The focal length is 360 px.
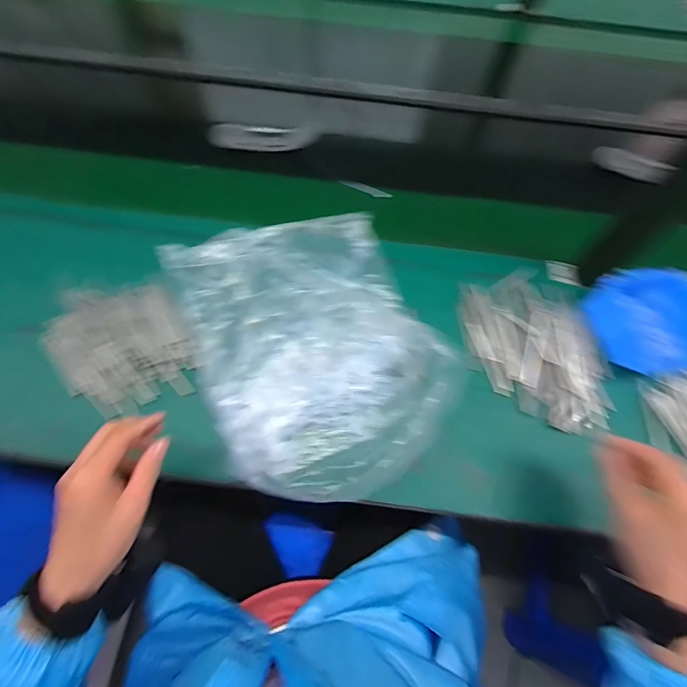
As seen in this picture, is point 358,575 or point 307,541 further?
point 307,541

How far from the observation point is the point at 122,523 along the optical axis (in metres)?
0.304

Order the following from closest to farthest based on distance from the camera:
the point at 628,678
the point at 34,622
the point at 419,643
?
the point at 34,622, the point at 628,678, the point at 419,643

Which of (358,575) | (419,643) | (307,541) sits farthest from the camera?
(307,541)

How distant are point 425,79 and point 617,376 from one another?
5.281 ft

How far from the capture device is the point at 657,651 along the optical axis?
0.305 meters

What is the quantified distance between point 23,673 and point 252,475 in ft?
0.704

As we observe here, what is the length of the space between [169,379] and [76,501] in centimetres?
20.2

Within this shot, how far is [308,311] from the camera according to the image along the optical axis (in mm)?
504

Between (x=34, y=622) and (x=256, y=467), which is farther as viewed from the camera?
(x=256, y=467)

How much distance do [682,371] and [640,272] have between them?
14.7 cm

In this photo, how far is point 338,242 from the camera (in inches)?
22.57

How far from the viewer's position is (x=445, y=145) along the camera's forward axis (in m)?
1.301

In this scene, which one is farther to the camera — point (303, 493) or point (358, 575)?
point (358, 575)

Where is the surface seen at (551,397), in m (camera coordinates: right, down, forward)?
(0.279, 0.071, 0.489)

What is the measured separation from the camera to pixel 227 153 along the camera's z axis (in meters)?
1.286

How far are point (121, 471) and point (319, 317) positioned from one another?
0.283 metres

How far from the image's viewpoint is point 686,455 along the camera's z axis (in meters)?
0.466

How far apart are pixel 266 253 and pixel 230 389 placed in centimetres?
21.7

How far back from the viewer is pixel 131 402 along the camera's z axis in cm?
45.7

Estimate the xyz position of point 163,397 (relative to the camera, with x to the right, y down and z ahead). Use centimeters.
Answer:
(-23.0, 6.8, 46.4)

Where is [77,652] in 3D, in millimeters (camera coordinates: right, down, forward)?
(-207, 239, 293)

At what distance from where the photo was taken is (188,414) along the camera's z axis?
454mm
